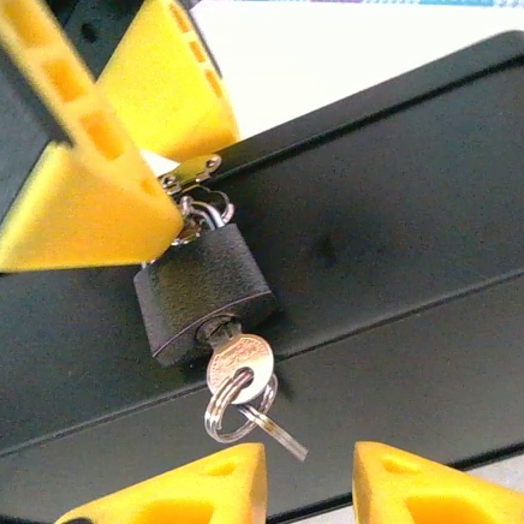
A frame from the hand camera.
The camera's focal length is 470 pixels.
As seen in the photo, from the padlock at (204, 295) the gripper is off to the right.
The gripper lines up with the key at (240, 361) by moving to the left.
best vertical move in the frame to get away from the padlock at (204, 295): down
